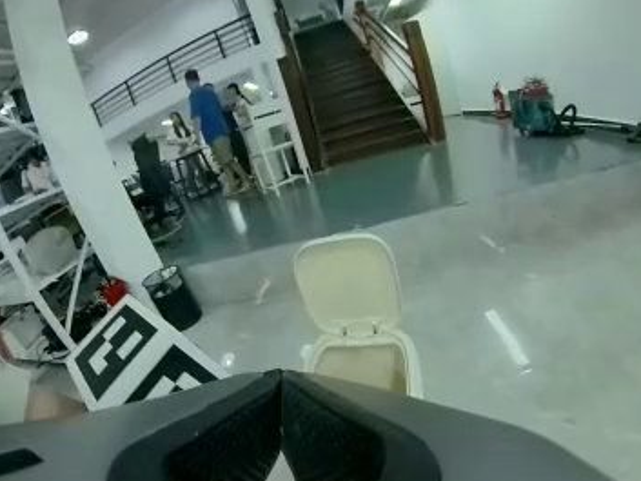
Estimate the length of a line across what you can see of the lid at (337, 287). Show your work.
Actual span ≈ 18.7 cm
Opposite edges: (301, 296), (397, 274)
Apparent span = √((397 - 301)² + (296 - 274)²) = 98 px
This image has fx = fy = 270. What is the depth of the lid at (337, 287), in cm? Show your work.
Distance from the camera = focal length × actual span / apparent span = 270 × 18.7 / 98 = 51.5 cm
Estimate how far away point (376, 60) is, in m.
3.81
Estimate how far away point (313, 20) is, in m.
5.91
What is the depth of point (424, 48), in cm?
224.3
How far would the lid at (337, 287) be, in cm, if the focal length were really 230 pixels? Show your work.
Distance from the camera = focal length × actual span / apparent span = 230 × 18.7 / 98 = 43.9 cm
